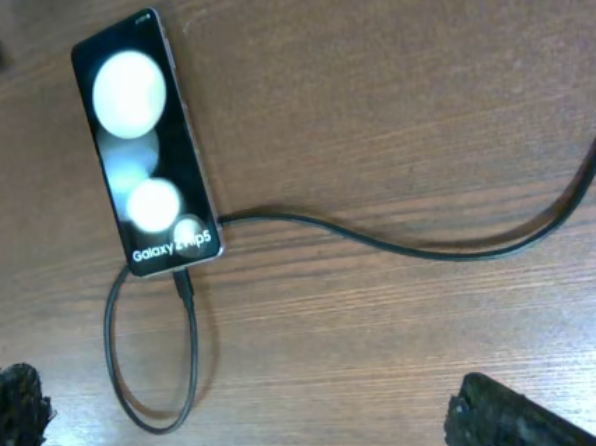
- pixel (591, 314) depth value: 24.8 cm
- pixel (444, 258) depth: 25.9 cm
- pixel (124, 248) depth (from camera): 29.7 cm
